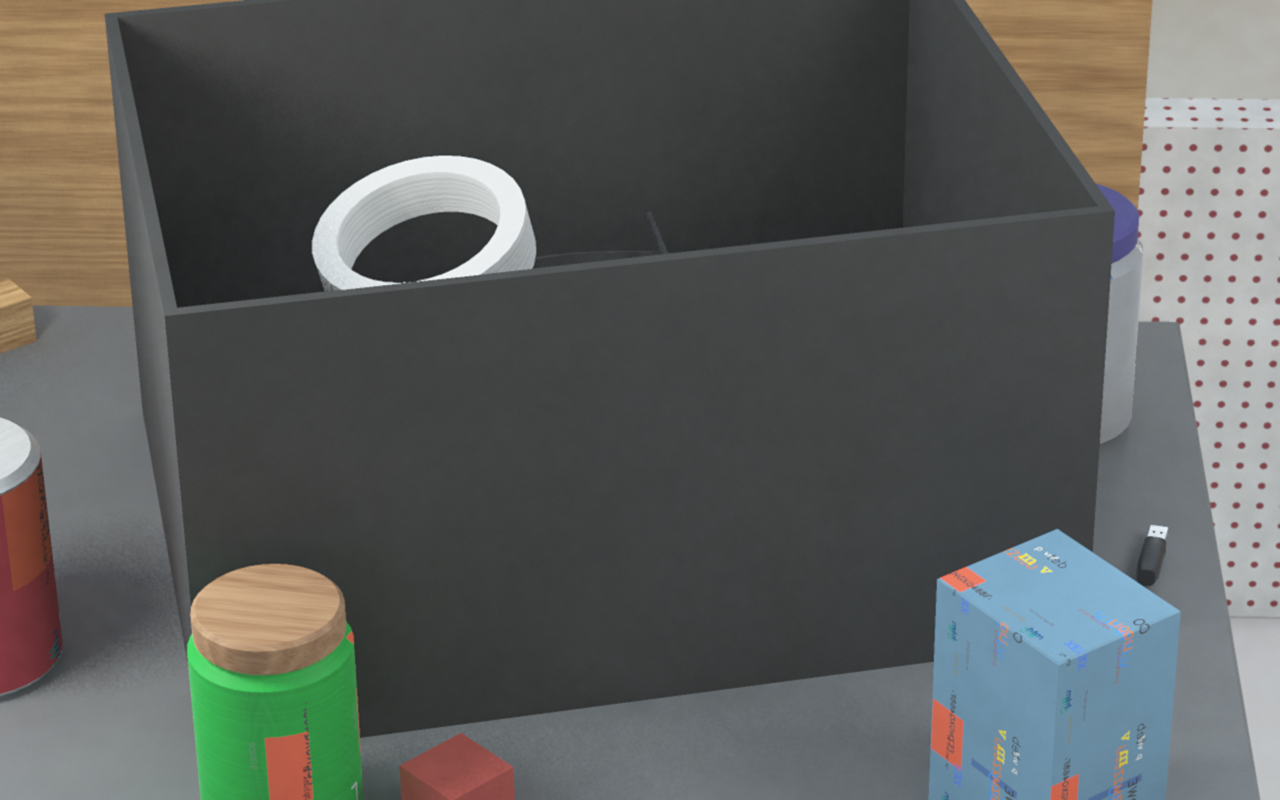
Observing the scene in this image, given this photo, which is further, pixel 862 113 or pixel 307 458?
pixel 862 113

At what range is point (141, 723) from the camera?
155.3 centimetres

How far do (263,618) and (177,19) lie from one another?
1.209ft

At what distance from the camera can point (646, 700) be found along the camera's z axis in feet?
5.133

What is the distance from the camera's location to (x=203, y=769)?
146.3 centimetres

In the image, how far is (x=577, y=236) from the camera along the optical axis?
177.9 centimetres

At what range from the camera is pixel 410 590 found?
4.952ft

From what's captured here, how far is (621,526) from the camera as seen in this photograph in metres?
1.516

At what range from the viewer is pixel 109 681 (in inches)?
62.25

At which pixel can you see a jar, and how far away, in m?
(274, 688), 1.423 m

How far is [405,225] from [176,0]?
46.7cm

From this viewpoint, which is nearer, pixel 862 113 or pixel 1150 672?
pixel 1150 672

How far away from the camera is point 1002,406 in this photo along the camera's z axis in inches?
60.08

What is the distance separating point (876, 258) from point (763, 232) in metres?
0.328

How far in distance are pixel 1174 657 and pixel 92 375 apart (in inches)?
25.49

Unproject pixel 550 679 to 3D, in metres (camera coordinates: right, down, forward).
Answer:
(-0.039, 0.123, 1.548)

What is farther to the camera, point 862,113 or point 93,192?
point 93,192

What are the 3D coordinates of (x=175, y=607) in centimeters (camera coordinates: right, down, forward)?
(-21.5, 9.6, 163.2)
